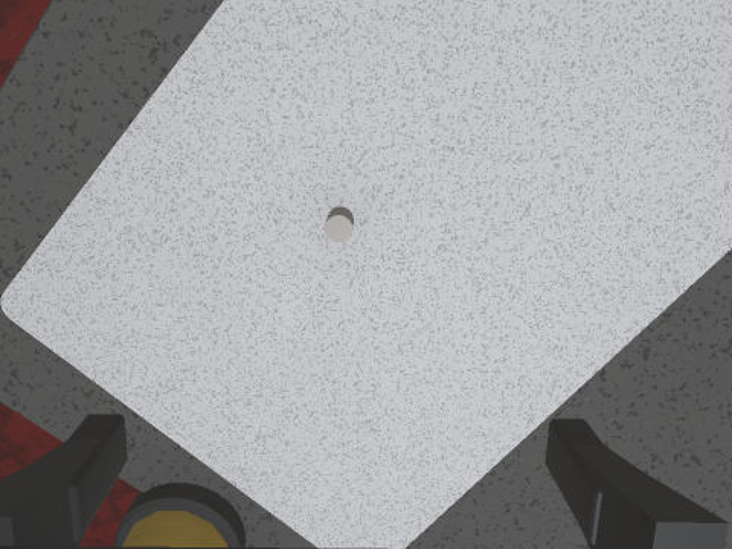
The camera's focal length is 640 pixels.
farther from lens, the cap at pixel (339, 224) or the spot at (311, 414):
The spot at (311, 414)
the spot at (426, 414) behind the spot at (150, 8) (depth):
0.071m
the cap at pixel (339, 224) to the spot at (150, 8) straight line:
0.164m
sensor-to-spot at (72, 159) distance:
0.385m
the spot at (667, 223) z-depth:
0.395m
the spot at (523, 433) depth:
0.436m
